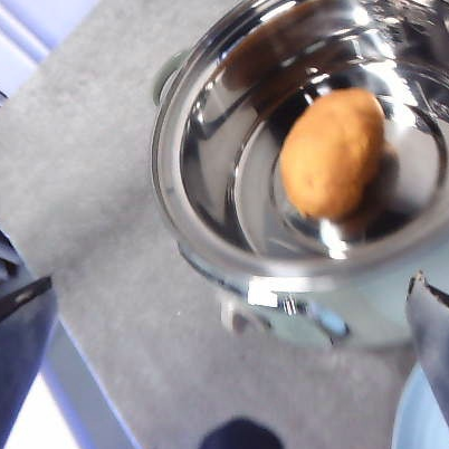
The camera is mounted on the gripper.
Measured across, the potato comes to 0.066 m.
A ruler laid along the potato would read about 0.092 m.
